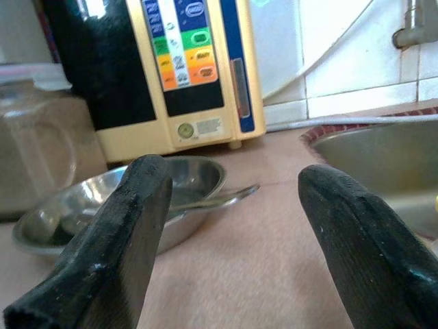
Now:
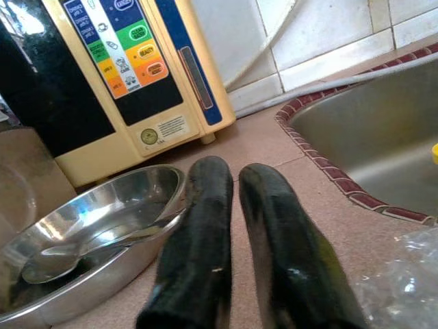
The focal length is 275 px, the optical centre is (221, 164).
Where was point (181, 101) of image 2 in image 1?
[222, 105]
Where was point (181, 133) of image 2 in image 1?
[215, 134]
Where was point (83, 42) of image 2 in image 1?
[150, 36]
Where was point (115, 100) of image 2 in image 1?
[164, 92]
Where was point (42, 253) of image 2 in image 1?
[83, 210]
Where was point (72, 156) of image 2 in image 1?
[111, 133]
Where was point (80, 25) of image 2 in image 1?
[151, 21]
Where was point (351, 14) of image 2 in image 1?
[383, 61]
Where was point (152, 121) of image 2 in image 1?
[192, 117]
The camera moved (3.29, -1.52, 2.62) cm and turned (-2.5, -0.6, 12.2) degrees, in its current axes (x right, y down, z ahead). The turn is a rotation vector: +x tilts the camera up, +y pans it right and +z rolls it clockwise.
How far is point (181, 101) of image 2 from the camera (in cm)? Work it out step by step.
Match in image 1: (222, 105)
Lens distortion: small
With the camera's turn undone = (222, 105) rotated by (2.5, 0.6, -12.2) degrees = (211, 93)
Parallax in x = 211 - 181 = 30 px
Pixels from centre = 211 - 221 = -10 px
Depth = (focal length * move right - pixels from centre * move ahead) / parallax = (275 * 3.29 - (-10) * 2.62) / 30 = (904.75 - (-26.2)) / 30 = 930.95 / 30 = 31.0 cm
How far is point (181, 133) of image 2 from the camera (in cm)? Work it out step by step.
Match in image 1: (215, 134)
Lens distortion: small
With the camera's turn undone = (215, 134) rotated by (2.5, 0.6, -12.2) degrees = (210, 124)
Parallax in x = 210 - 181 = 29 px
Pixels from centre = 210 - 221 = -11 px
Depth = (focal length * move right - pixels from centre * move ahead) / parallax = (275 * 3.29 - (-11) * 2.62) / 29 = (904.75 - (-28.82)) / 29 = 933.57 / 29 = 32.2 cm
